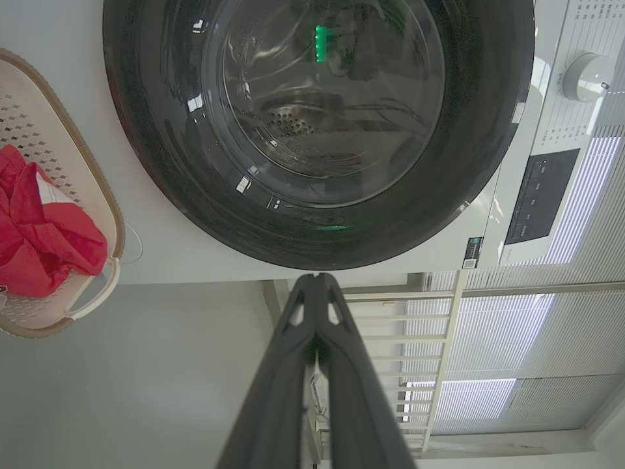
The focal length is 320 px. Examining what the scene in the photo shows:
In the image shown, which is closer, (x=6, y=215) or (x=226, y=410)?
(x=6, y=215)

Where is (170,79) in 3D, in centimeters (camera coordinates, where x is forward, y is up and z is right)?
(38.9, 18.4, -16.7)

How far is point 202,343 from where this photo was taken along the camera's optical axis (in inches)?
40.69

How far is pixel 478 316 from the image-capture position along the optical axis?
1.938 metres

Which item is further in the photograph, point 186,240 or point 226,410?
point 226,410

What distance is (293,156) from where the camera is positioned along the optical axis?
0.488m

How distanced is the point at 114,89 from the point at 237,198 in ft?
0.631

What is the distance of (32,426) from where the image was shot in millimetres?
470

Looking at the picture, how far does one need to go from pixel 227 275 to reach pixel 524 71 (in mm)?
529

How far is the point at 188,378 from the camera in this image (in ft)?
3.026

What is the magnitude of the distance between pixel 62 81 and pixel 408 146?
46.3 cm

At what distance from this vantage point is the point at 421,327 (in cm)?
202.6

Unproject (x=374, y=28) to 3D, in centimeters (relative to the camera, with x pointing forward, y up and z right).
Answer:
(39.1, 25.0, 7.5)

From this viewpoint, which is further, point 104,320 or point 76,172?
point 104,320

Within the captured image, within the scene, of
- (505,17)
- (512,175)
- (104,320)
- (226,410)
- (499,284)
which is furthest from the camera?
(499,284)

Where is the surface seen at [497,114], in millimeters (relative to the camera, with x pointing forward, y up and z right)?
(368, 142, 219)

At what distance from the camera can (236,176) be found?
1.532ft

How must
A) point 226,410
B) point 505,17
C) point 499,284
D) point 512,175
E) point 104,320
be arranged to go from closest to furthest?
point 505,17 < point 512,175 < point 104,320 < point 226,410 < point 499,284

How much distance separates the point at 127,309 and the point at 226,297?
0.544 metres

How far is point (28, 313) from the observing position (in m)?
0.394

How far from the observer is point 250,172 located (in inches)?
19.02

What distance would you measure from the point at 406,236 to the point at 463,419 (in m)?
2.949

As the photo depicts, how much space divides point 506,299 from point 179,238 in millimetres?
1938
